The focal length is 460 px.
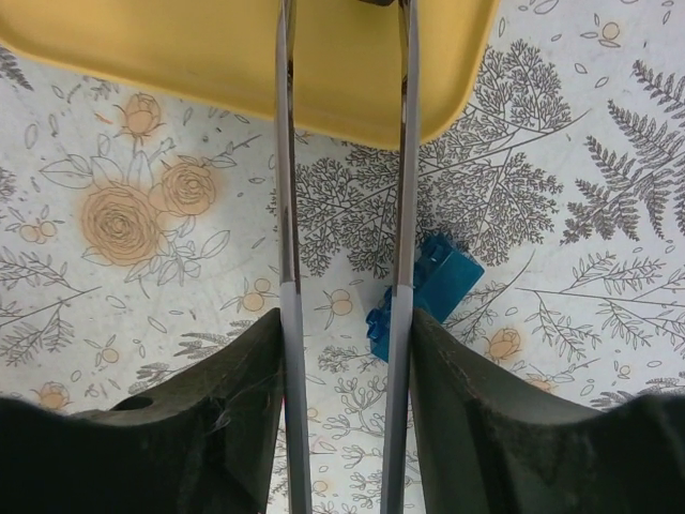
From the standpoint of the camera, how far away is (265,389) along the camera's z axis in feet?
0.35

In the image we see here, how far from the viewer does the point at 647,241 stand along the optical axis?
237 millimetres

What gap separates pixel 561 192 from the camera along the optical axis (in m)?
0.23

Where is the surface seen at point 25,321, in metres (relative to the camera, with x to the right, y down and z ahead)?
(-0.175, 0.036, 0.254)

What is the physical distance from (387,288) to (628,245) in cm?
12.7

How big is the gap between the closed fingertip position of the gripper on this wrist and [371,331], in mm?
82

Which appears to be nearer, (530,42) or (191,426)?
(191,426)

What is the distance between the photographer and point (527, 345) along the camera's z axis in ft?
0.84

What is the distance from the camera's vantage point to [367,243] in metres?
0.24

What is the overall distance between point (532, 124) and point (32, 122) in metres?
0.24

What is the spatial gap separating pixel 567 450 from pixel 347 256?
199 mm

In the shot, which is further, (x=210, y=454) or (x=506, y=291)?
(x=506, y=291)

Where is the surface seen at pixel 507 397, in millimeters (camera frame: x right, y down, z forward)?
(28, 23, 76)

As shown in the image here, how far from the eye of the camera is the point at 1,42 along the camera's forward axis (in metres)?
0.20

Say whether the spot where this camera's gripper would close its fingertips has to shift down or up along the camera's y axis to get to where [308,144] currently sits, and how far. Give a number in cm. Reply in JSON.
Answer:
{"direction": "up", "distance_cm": 7.4}

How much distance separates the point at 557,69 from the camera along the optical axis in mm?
212

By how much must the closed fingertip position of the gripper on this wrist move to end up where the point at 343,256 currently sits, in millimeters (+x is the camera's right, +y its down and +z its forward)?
(-1, -20, 92)

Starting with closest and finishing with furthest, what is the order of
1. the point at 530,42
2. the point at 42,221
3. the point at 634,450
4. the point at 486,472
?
the point at 634,450 < the point at 486,472 < the point at 530,42 < the point at 42,221

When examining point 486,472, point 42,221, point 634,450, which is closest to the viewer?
point 634,450

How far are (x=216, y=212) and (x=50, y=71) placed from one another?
0.10 meters

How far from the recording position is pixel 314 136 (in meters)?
0.22

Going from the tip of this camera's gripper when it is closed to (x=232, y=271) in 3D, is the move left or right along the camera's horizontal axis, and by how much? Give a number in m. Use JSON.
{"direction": "left", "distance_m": 0.059}

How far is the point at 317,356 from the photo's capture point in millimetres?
259

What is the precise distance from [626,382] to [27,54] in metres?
0.34

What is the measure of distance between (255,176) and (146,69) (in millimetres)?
67

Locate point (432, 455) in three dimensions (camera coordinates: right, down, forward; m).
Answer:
(0.019, 0.043, 0.098)

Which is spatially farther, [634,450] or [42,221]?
[42,221]
